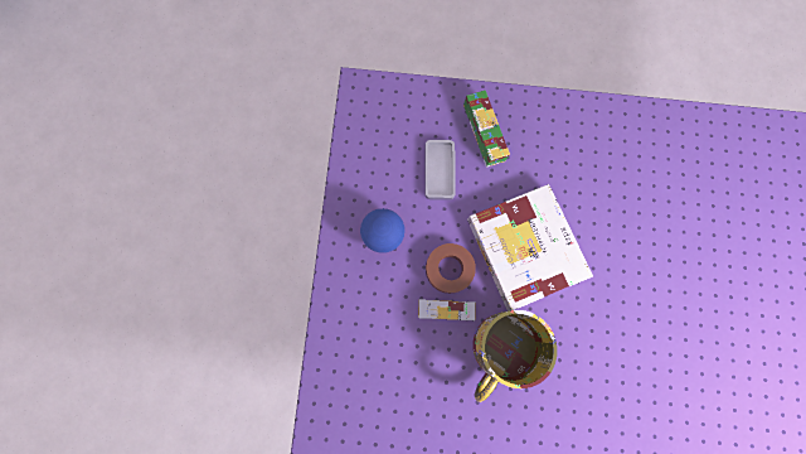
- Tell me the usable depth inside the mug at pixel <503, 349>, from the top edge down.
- 2.7 in
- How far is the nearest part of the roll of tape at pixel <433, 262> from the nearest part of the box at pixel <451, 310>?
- 0.4 in
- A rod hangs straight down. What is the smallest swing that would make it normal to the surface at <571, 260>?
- 0 degrees
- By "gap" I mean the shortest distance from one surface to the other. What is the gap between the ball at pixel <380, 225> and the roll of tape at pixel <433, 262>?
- 1.6 in
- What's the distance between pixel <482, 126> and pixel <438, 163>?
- 3.0 in
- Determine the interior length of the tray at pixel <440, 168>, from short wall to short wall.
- 2.9 in
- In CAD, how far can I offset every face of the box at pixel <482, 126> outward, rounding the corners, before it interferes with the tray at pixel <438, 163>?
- 1.3 in
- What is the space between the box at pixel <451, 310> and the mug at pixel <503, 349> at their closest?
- 0.3 in
